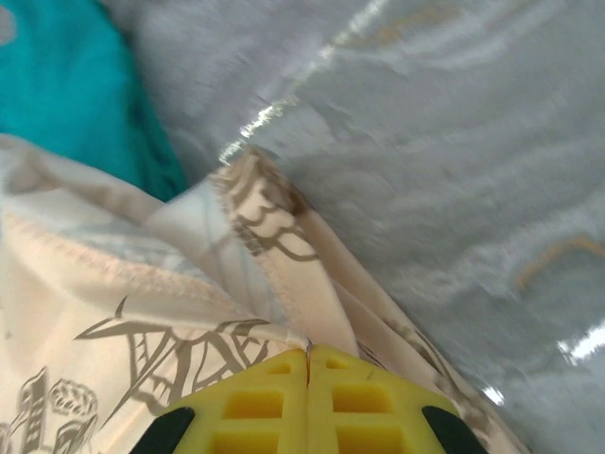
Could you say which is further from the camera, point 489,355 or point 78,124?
point 78,124

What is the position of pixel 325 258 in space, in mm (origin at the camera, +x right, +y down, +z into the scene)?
(8, 12, 142)

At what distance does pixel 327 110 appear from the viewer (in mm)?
145

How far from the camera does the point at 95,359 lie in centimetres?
13.2

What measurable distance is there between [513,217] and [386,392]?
0.08 metres

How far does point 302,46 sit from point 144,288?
0.11 meters

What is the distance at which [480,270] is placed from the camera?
0.13 m

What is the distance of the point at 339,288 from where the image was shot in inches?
5.47

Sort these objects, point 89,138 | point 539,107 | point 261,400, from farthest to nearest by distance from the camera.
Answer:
point 89,138 → point 539,107 → point 261,400

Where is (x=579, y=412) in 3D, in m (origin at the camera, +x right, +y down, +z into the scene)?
(0.089, 0.060, 0.118)

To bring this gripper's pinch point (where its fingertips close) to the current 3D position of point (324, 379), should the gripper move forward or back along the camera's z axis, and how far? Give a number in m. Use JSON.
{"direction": "back", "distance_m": 0.020}

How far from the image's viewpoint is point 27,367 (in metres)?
0.14

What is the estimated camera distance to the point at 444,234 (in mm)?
131

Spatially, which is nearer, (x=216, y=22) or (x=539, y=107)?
(x=539, y=107)

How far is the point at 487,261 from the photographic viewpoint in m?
0.13

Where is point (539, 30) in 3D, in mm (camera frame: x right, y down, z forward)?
(76, -64, 118)

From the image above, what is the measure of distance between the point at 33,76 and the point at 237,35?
3.74 inches

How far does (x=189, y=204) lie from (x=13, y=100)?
11.6 centimetres

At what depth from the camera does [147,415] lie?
0.400 feet

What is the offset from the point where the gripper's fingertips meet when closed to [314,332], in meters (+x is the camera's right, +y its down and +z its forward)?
(0.002, -0.005, 0.012)

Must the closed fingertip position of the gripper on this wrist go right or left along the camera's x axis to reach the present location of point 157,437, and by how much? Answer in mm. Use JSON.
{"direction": "left", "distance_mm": 24}

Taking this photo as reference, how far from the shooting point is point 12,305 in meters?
0.14

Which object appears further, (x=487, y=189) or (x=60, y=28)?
(x=60, y=28)

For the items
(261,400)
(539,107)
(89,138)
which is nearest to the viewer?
(261,400)

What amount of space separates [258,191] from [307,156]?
0.04m

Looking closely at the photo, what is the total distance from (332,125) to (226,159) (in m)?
0.05

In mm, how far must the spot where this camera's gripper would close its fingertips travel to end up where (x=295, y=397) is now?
27
